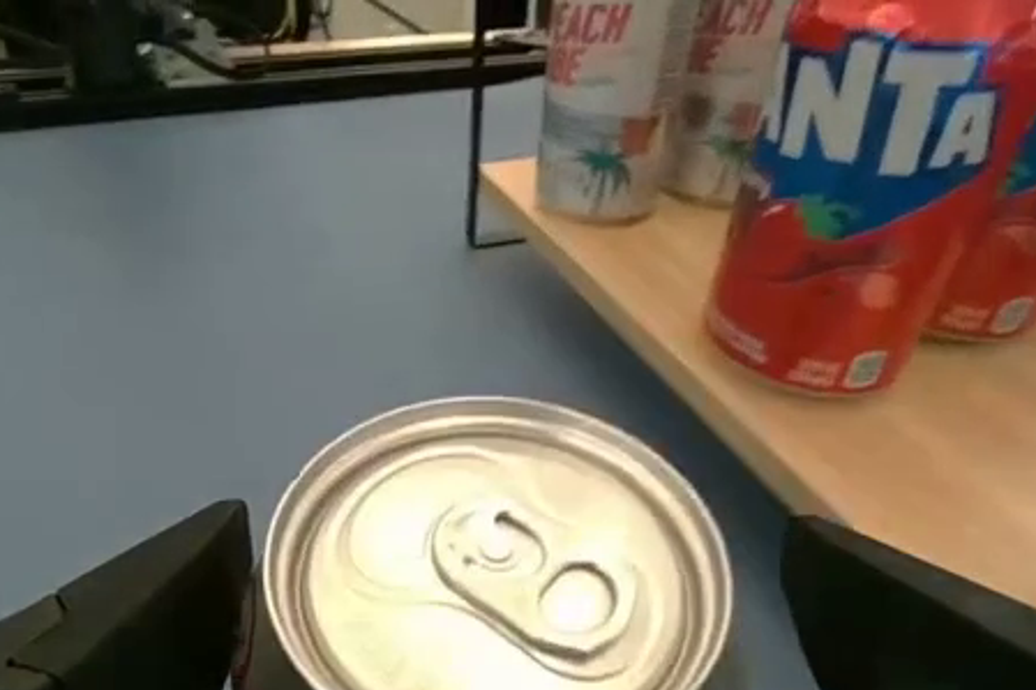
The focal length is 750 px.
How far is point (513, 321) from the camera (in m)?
0.36
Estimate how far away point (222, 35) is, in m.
0.63
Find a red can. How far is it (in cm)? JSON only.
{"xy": [912, 81], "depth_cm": 17.4}
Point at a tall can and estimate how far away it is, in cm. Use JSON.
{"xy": [732, 95], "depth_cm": 32.0}
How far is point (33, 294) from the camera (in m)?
0.36
